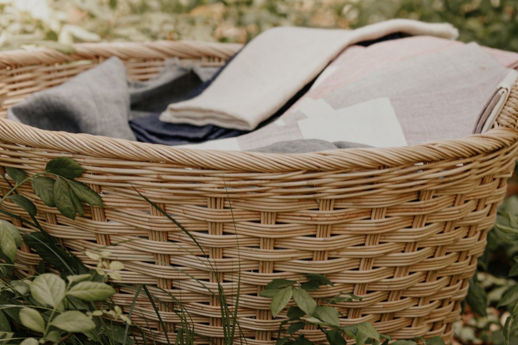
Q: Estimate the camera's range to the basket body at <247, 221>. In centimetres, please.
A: 78.7
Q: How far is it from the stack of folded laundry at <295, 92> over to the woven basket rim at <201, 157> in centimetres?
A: 27.8
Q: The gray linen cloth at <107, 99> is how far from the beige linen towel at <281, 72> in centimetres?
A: 19.9
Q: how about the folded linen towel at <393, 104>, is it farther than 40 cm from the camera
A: yes
